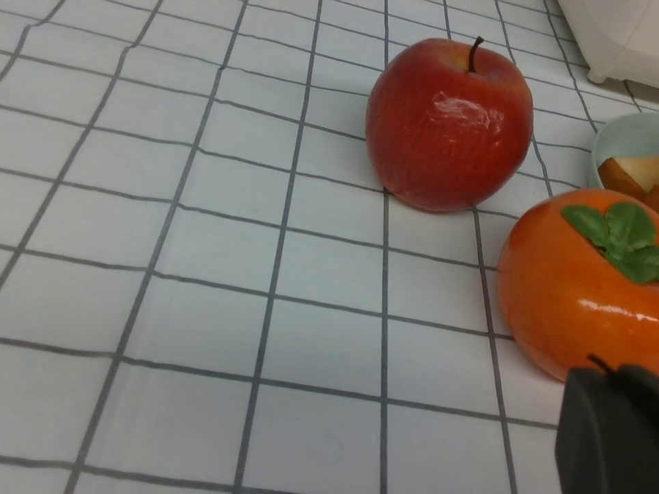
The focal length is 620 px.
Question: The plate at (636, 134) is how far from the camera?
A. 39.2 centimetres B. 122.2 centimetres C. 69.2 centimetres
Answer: A

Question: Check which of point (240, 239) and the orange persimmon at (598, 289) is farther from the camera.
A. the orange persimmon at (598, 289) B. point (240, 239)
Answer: B

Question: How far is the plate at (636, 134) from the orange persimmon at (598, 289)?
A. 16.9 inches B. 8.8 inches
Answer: B

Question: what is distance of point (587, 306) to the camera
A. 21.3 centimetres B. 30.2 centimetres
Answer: A

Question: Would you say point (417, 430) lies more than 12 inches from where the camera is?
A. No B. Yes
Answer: A

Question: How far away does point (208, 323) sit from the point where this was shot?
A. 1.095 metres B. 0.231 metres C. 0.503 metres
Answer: B

